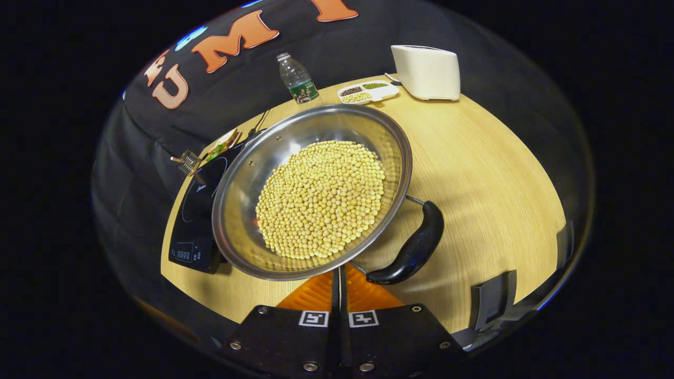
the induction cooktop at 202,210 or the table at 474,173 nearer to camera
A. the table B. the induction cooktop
A
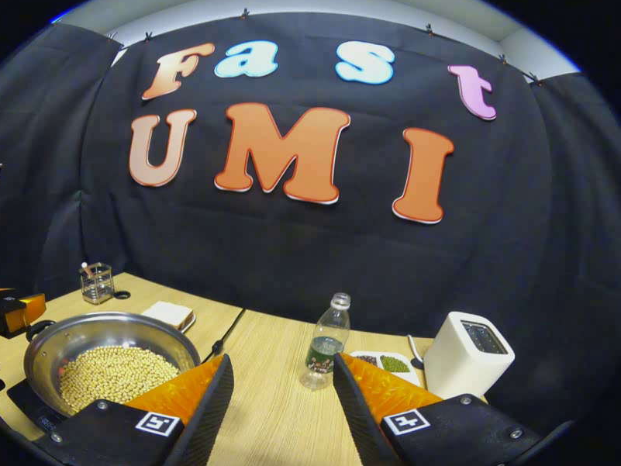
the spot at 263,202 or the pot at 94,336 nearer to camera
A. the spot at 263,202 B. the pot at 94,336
B
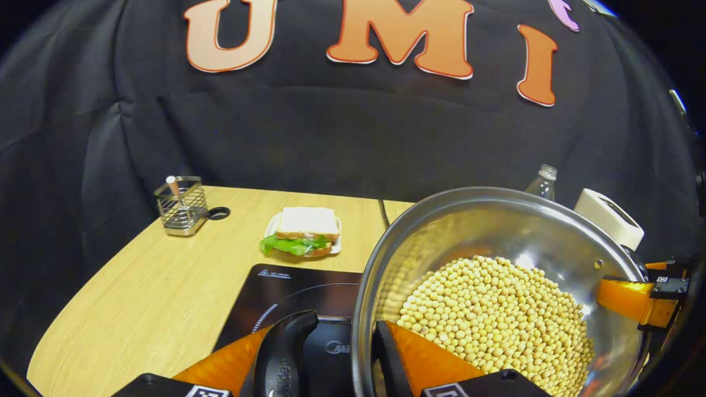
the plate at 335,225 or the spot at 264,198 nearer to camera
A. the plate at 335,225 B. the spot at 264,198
A
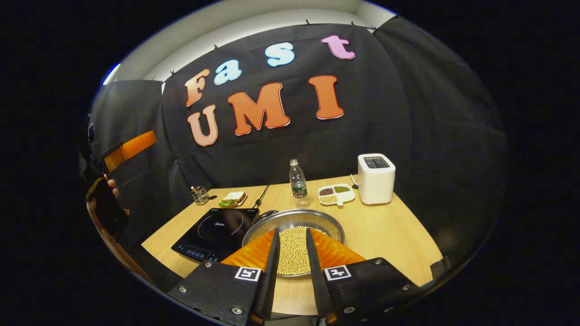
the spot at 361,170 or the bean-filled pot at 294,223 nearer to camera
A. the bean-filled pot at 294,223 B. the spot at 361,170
A
